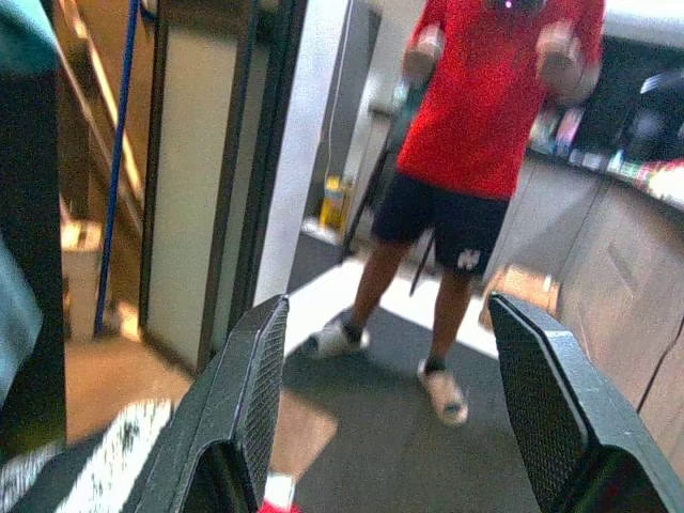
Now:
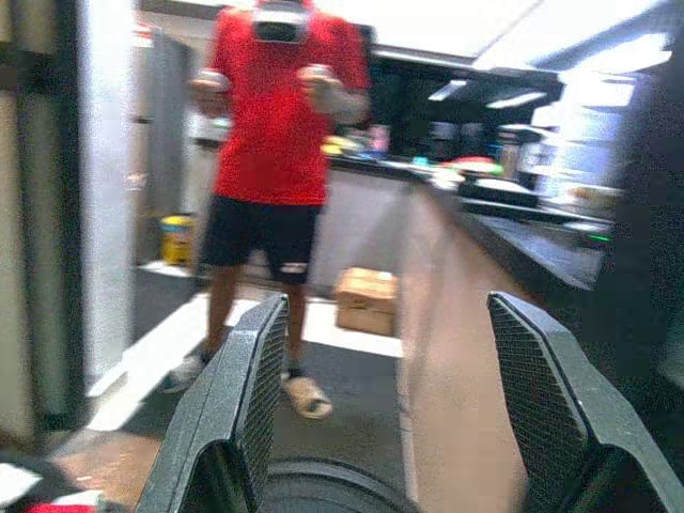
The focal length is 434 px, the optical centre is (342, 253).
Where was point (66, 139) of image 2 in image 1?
[275, 95]
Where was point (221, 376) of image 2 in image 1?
on the gripper
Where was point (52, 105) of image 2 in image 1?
[268, 58]
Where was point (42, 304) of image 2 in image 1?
[227, 251]
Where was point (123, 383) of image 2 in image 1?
hidden
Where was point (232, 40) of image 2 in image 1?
[452, 2]
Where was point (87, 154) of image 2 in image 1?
[289, 112]
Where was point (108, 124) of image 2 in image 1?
[312, 84]
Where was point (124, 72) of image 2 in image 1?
[336, 31]
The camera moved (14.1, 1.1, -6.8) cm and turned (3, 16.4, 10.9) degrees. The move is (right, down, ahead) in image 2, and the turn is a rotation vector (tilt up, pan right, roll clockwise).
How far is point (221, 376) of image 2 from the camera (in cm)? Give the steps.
Same point in image 1: it moves with the camera, so can't triangulate
Depth by eye ~ 7.8 cm
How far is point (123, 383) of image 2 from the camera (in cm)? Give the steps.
Same point in image 1: hidden, so can't triangulate
Depth by eye ~ 132.7 cm
